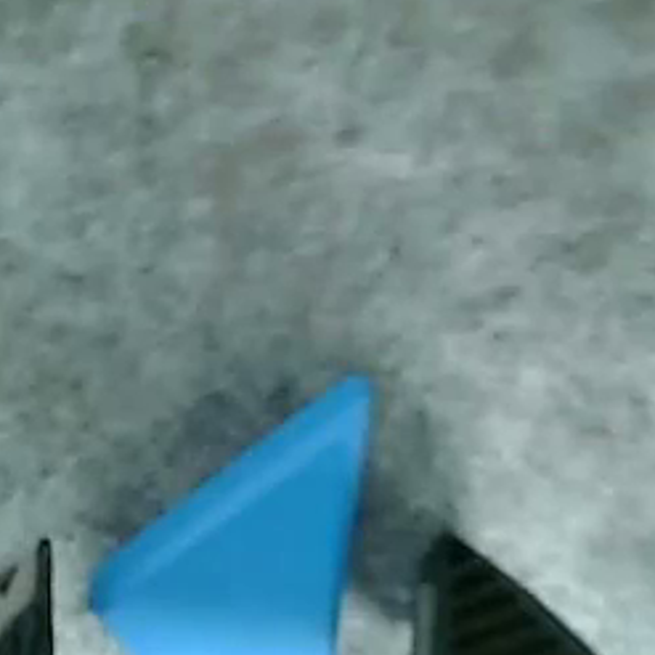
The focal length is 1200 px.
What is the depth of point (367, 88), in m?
0.104
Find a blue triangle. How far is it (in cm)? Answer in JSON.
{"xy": [221, 597], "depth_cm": 11.8}
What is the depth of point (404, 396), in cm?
11.5
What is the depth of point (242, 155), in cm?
10.7
